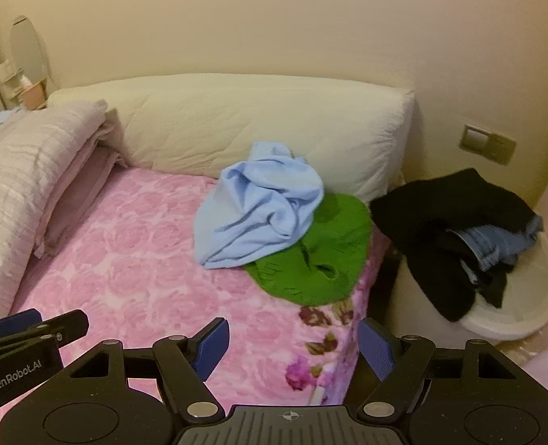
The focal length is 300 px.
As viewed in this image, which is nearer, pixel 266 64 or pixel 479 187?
pixel 479 187

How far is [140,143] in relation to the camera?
0.88m

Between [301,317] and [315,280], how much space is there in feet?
0.25

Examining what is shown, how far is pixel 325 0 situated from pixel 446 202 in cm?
57.3

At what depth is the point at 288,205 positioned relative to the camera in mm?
572

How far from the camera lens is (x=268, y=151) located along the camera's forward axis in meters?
0.67

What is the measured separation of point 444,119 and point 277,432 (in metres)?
0.87

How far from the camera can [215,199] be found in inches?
26.14

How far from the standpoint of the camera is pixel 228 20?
28.01 inches

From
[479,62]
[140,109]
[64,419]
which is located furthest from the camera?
[140,109]

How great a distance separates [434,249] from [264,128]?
0.48 metres

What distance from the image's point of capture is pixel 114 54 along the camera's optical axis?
2.934 ft

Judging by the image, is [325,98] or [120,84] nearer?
[325,98]

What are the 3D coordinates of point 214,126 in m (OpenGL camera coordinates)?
(-0.158, 0.257, -0.759)

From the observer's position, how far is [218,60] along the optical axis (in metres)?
0.81

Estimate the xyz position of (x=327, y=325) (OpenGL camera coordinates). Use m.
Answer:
(0.099, -0.191, -0.526)

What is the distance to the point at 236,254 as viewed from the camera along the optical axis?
61.0 cm
